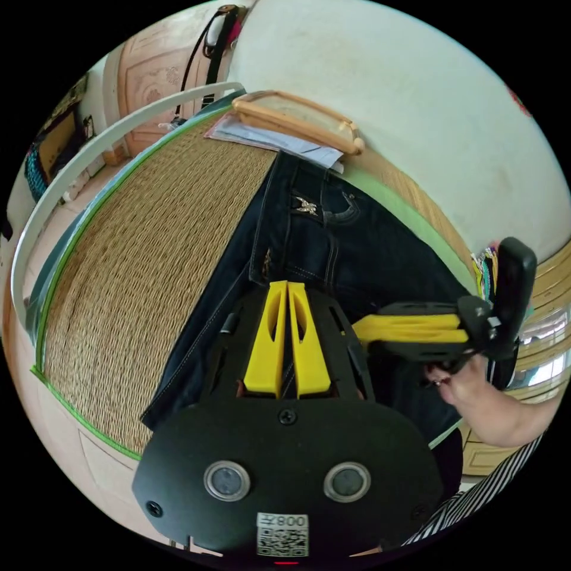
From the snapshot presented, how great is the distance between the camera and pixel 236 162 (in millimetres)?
256

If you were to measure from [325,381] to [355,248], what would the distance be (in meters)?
0.244

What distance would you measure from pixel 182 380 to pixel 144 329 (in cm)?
7.1

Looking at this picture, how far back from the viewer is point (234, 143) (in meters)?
0.272

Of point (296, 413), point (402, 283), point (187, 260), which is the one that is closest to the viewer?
point (296, 413)

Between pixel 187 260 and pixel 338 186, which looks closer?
pixel 187 260

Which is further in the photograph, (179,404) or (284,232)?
(284,232)

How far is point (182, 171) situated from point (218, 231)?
0.518 ft

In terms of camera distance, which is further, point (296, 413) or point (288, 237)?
point (288, 237)

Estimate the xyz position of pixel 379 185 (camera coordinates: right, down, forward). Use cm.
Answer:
(28.0, -32.1, 40.5)

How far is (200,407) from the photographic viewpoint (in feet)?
0.155

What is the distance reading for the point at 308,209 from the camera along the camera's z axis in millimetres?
248

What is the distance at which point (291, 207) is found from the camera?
236 mm

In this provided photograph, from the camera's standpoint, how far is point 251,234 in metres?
0.214

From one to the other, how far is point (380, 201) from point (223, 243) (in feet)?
1.364

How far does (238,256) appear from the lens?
201 mm

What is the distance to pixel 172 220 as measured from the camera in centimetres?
18.8

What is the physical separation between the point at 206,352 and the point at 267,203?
209mm

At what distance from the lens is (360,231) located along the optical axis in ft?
0.917

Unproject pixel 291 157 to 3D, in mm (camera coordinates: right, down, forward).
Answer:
(6, -264, 270)

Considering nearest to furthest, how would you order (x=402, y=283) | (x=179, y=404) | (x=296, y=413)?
(x=296, y=413) < (x=179, y=404) < (x=402, y=283)

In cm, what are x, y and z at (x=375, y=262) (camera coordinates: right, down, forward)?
(15.3, -5.0, 26.9)

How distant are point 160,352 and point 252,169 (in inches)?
12.87
